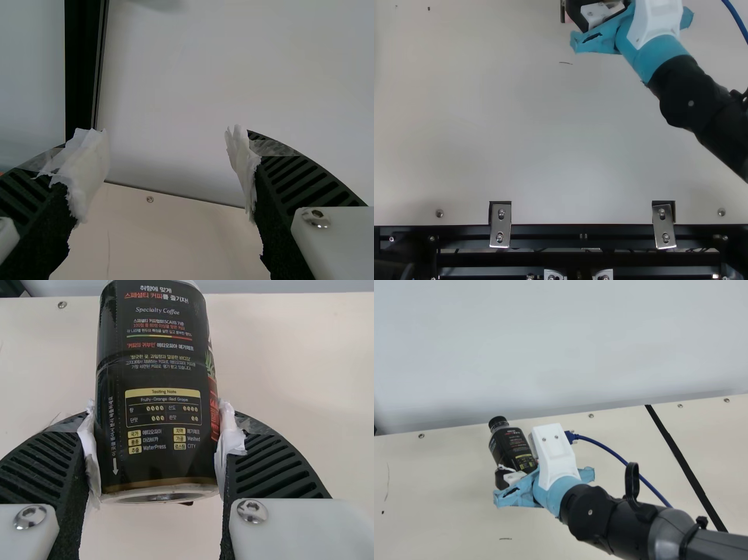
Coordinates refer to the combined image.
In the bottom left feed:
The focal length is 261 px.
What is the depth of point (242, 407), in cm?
22.9
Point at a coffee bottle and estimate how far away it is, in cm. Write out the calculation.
Position in the image: (156, 378)
Endpoints: (96, 381), (215, 381)
Size in pixels = 215 − 96 = 119 px
True size ≈ 5.0 cm
Depth = focal length × true size / size in pixels = 261 × 5.0 / 119 = 11.0 cm
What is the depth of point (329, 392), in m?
0.218
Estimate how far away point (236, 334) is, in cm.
26.8
